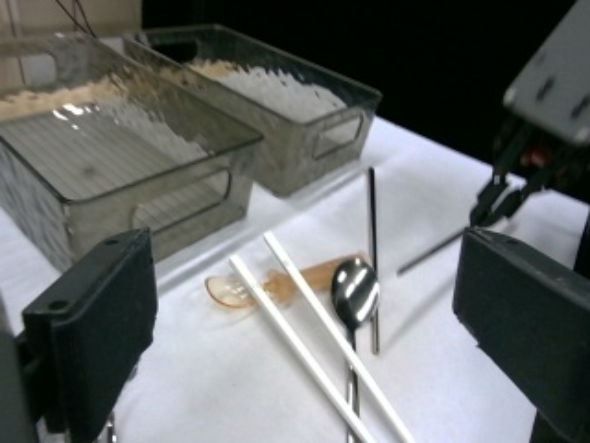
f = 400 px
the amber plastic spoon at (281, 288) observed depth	27.7 centimeters
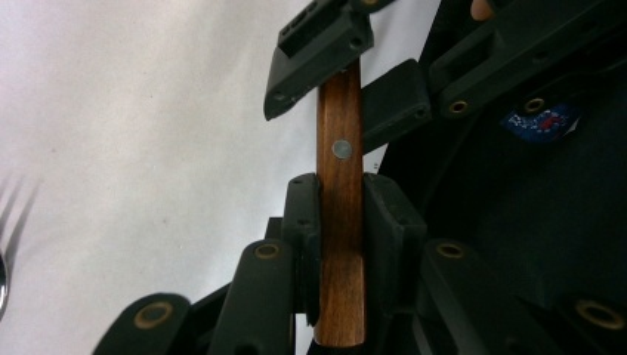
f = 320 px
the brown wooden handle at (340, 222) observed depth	8.7 centimeters
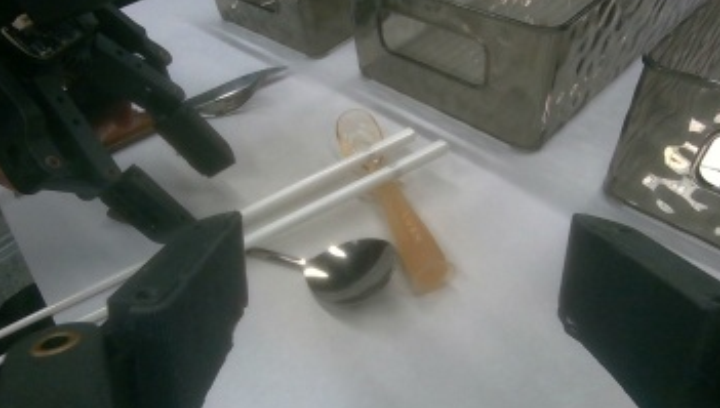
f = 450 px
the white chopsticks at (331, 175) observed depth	25.7 centimeters
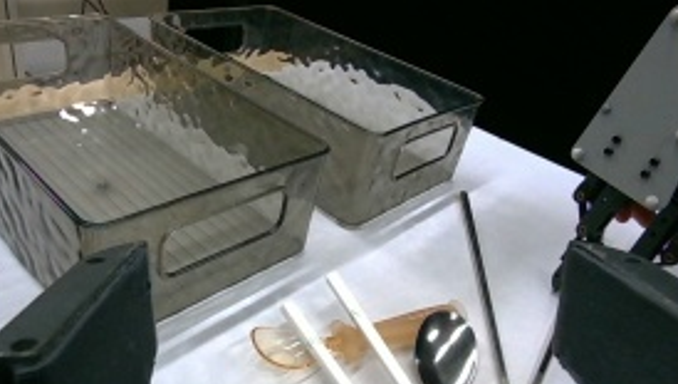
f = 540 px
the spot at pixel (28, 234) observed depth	26.5 centimeters
